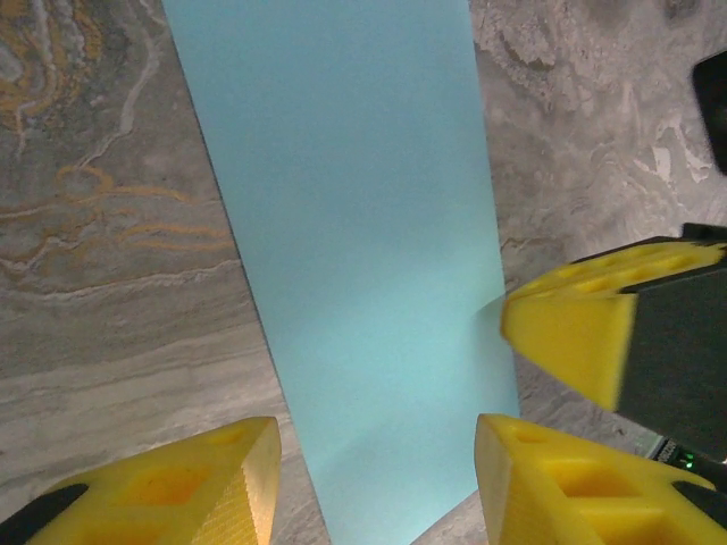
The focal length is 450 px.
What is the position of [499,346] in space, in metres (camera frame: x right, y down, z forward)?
(0.054, 0.031, 0.186)

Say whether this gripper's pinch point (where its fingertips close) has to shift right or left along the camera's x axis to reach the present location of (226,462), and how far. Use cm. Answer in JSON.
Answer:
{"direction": "left", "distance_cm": 2.4}

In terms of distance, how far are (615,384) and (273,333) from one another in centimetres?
9.6

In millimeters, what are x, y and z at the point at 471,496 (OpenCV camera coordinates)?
(43, 94, 185)

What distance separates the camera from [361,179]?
0.131 m

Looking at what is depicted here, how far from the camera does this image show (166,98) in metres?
0.095

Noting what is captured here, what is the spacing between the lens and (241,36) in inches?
4.08

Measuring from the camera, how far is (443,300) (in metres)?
0.160

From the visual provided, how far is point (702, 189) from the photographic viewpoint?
0.342 m

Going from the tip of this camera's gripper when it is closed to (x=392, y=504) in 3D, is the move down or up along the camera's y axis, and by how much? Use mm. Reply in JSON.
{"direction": "down", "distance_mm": 46}

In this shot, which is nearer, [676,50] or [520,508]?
[520,508]

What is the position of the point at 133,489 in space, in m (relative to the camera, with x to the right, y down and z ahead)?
(-0.035, 0.032, 0.066)

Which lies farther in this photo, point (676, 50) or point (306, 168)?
point (676, 50)

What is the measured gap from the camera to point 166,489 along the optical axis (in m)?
0.073

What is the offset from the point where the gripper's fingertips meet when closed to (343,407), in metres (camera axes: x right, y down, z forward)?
(-0.009, 0.006, 0.043)

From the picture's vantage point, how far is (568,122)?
20.2 cm

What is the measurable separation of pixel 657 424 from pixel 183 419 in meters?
0.127

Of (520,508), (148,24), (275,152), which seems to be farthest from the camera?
(275,152)

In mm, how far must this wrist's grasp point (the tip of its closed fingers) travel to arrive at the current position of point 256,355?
40

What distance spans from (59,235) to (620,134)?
0.844ft

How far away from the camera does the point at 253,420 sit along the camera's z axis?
87 mm

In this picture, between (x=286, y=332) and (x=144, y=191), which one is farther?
(x=286, y=332)

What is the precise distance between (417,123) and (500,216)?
56 millimetres

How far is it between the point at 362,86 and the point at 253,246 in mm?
56

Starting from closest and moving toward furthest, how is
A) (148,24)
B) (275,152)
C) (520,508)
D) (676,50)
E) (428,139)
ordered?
(520,508) → (148,24) → (275,152) → (428,139) → (676,50)

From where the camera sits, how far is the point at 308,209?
0.120 meters

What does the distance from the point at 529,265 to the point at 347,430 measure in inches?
4.27
